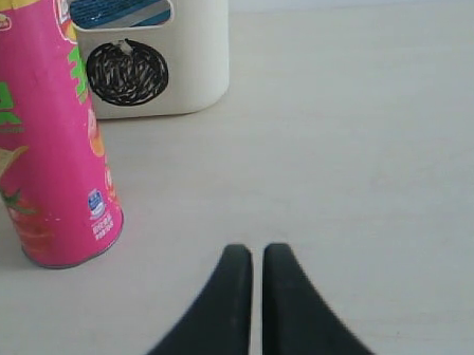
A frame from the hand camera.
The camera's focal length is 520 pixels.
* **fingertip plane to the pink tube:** 15.2 cm.
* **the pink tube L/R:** Left.
